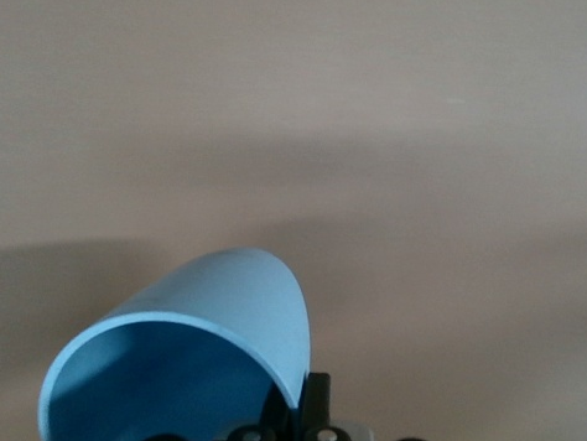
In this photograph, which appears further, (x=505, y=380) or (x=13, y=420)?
(x=505, y=380)

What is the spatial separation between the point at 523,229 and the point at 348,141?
0.20 metres

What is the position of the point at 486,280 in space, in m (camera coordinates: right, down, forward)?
(0.172, 0.054, 0.415)

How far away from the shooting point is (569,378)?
19.19 inches

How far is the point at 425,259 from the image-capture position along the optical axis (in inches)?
15.12

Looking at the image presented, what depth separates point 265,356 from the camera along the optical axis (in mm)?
130

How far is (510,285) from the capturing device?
429 millimetres

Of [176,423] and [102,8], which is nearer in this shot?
[176,423]

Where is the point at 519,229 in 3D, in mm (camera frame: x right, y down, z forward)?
(206, 8, 422)

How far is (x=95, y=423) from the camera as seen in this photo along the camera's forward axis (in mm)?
158

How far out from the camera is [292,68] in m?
0.32

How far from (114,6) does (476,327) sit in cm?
36.9

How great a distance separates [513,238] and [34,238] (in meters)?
0.37

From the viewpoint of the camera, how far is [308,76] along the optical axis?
321 mm

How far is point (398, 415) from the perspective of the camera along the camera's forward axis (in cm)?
39.9

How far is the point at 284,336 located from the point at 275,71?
210 mm

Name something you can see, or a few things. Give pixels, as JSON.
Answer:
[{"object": "cup", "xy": [216, 332]}]

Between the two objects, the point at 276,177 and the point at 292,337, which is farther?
the point at 276,177
